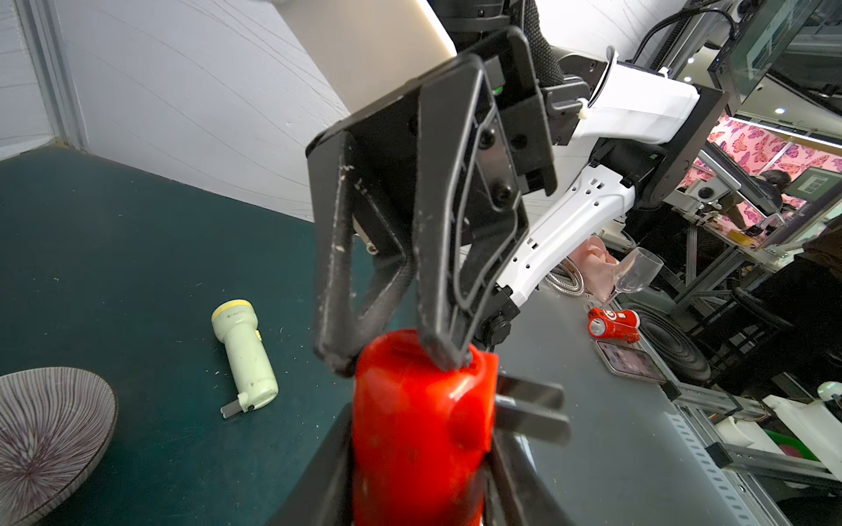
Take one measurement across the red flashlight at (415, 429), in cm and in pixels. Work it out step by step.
Real span ≈ 3.4 cm
Opposite edges: (352, 426), (492, 434)
Apparent span = sqrt((492 - 352)^2 + (434 - 426)^2) = 140 px
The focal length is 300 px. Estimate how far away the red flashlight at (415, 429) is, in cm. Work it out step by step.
Distance = focal length * real span / apparent span = 300 * 3.4 / 140 = 7.3 cm
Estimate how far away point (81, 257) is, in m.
0.386
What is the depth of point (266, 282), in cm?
45.8
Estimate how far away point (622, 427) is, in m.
0.484
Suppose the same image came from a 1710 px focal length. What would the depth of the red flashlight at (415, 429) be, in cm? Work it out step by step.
Distance = focal length * real span / apparent span = 1710 * 3.4 / 140 = 41.5 cm
